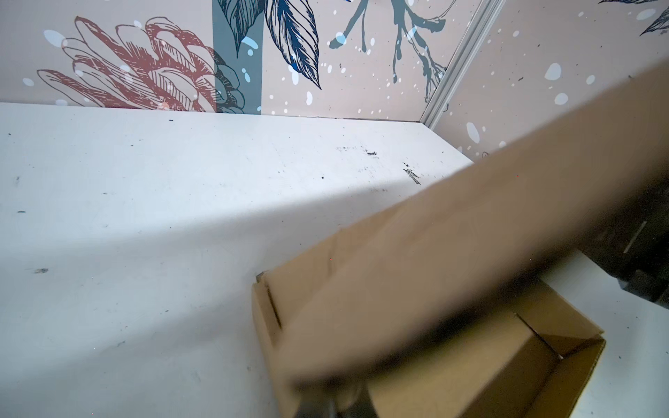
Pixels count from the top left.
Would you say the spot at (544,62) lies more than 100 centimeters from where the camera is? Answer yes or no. No
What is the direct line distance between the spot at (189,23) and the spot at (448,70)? 68.3 centimeters
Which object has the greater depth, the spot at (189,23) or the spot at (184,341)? The spot at (189,23)
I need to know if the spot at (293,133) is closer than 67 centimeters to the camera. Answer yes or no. Yes
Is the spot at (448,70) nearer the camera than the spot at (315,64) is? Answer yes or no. No
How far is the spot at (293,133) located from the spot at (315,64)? 17.3 centimeters
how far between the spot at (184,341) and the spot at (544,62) 82.3 centimeters
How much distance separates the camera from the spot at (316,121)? 52.2 centimeters
